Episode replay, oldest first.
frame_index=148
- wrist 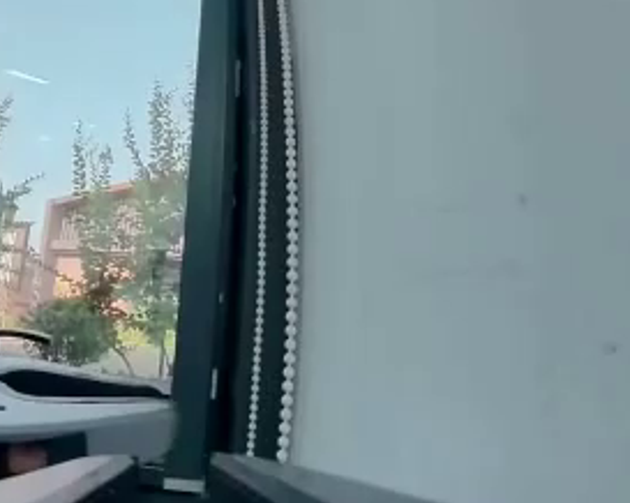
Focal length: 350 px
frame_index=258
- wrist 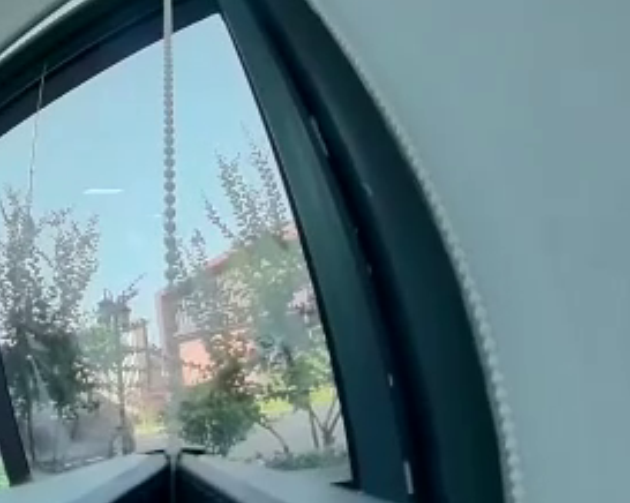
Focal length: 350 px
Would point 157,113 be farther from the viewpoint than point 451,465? yes
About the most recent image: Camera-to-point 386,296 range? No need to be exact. 261 mm
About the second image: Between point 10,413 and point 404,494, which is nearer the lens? point 404,494
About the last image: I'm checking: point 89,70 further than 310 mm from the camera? yes
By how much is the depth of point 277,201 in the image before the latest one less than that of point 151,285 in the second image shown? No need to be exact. 228 mm
